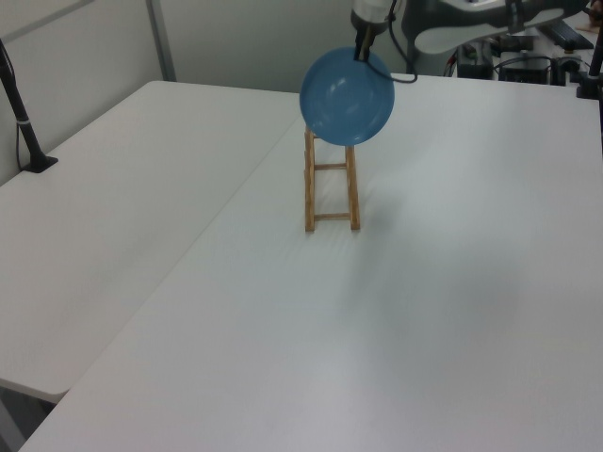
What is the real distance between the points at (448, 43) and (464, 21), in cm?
4.2
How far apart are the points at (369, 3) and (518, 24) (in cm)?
24.0
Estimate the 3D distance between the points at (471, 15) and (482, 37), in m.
0.047
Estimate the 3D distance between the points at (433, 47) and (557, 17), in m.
0.175
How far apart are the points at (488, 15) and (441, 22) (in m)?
0.066
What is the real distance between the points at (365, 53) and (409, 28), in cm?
22.1
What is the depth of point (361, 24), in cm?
101.9
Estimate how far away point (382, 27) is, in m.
1.020
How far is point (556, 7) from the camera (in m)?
0.801
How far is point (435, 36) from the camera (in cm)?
85.4
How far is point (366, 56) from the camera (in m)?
1.077
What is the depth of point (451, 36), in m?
0.853
